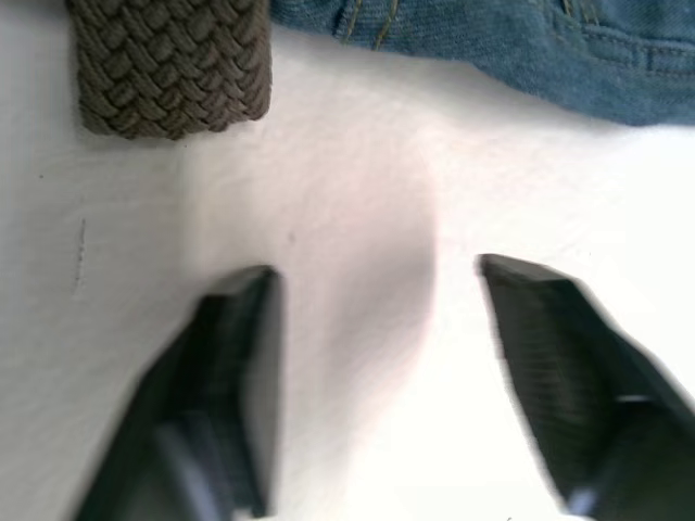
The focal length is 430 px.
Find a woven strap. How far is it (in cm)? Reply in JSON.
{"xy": [172, 70], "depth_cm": 8.7}
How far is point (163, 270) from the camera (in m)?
0.094
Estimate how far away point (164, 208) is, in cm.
9.4
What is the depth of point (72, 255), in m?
0.087
